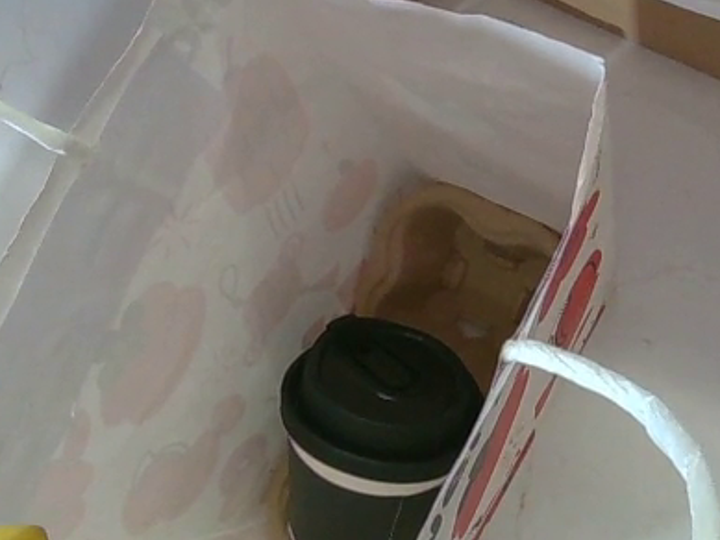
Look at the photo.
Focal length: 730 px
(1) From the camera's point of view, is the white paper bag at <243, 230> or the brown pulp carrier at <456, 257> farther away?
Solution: brown pulp carrier
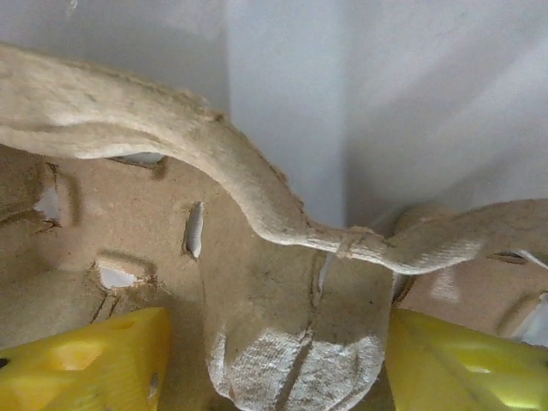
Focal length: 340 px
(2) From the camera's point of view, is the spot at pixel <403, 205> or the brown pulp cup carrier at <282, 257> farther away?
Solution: spot at pixel <403, 205>
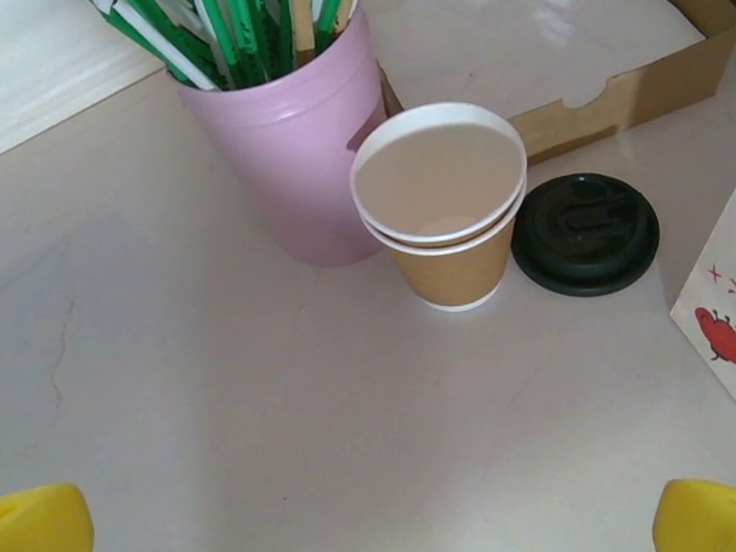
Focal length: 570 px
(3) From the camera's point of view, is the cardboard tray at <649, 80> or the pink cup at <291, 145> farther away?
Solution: cardboard tray
